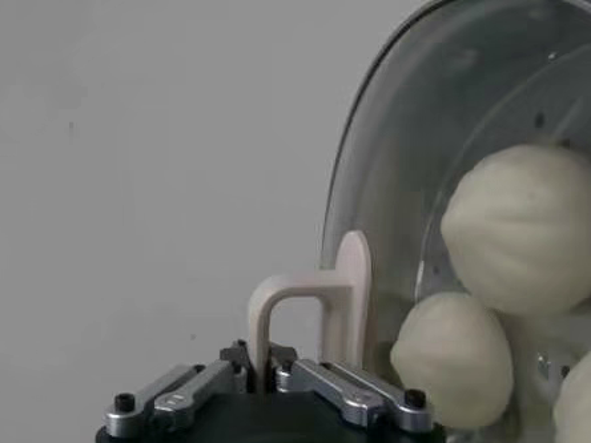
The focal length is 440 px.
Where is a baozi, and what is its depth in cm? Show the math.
Location: (529, 226)
Edges: (487, 307), (575, 153)
Size in the image = sqrt((575 - 487)^2 + (307 - 153)^2) = 177 px
Physical size: about 7.5 cm
Distance = focal length * physical size / size in the image = 440 * 7.5 / 177 = 18.6 cm
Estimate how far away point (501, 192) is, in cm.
18.7
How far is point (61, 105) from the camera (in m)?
0.47
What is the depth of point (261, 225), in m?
0.49
